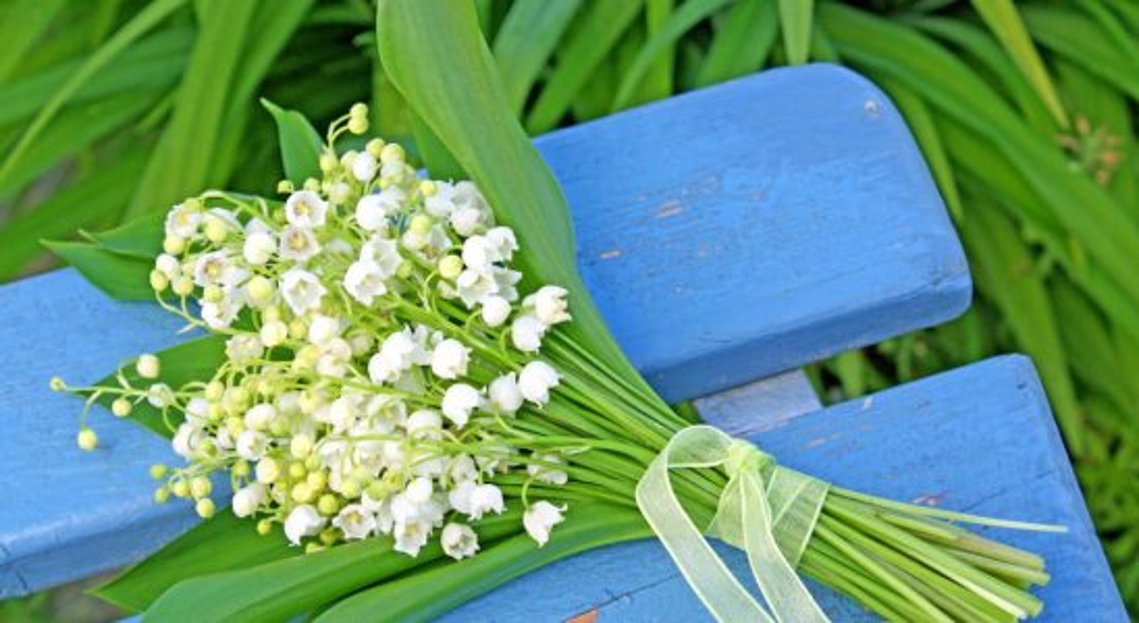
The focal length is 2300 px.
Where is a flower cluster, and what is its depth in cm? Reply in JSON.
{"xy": [356, 358], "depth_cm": 43.1}
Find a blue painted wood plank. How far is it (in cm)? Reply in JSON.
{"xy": [757, 227], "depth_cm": 48.8}
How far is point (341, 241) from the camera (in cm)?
43.2
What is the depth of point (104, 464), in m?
0.470
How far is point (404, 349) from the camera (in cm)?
41.7
